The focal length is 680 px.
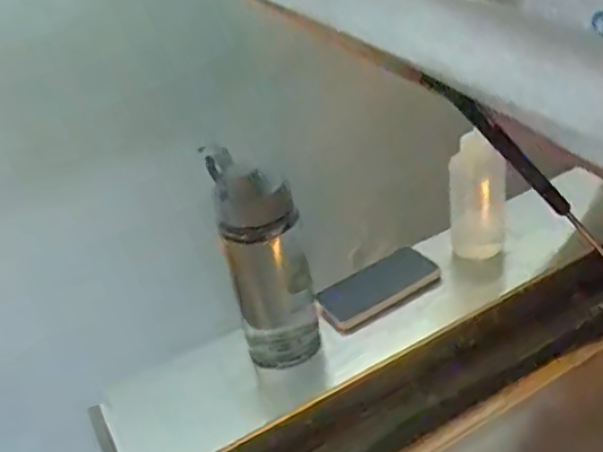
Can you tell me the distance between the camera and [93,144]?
0.65 m

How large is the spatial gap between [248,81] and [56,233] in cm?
35.4

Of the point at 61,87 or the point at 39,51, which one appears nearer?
the point at 39,51

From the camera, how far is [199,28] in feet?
1.56

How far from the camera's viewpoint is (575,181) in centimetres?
110.0

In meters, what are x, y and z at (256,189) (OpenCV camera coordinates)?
(-0.047, -0.038, 0.713)

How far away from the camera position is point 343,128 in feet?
2.62

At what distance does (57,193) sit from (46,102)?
8.81 inches

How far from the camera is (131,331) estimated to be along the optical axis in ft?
3.19

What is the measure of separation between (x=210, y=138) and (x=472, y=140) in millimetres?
356

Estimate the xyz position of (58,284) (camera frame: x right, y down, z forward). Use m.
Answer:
(-0.330, 0.079, 0.949)

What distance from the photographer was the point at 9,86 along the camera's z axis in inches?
20.10

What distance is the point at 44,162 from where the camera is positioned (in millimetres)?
690

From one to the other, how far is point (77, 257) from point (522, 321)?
0.57 metres

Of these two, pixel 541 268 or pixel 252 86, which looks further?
pixel 541 268

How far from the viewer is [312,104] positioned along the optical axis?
730 millimetres

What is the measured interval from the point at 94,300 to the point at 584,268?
666 millimetres

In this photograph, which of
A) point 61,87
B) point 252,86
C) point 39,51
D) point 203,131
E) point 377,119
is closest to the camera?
point 39,51

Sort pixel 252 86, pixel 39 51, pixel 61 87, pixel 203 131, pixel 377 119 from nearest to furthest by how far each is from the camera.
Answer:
pixel 39 51
pixel 61 87
pixel 252 86
pixel 203 131
pixel 377 119

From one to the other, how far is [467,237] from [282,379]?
0.32 meters

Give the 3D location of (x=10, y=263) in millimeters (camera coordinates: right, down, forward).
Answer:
(-364, 47, 879)

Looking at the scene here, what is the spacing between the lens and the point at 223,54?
55.0 centimetres

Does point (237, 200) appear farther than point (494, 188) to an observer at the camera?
No
